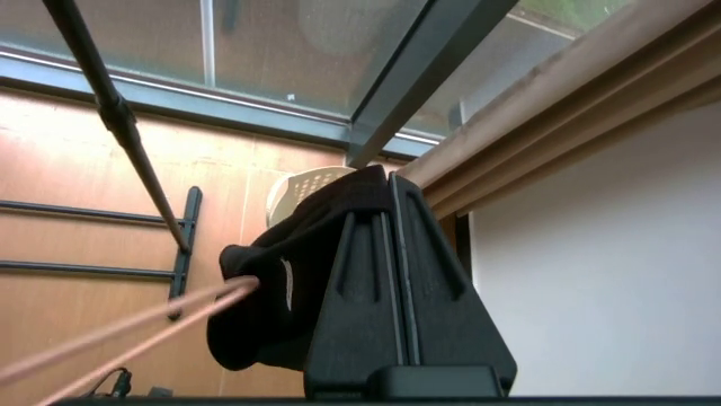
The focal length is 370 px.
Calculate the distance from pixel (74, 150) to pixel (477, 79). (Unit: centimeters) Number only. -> 127.9
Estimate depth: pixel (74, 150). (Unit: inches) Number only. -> 44.9
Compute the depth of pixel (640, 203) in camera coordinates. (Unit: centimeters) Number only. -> 83.6
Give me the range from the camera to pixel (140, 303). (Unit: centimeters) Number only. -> 107.4
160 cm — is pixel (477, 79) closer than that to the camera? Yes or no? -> Yes
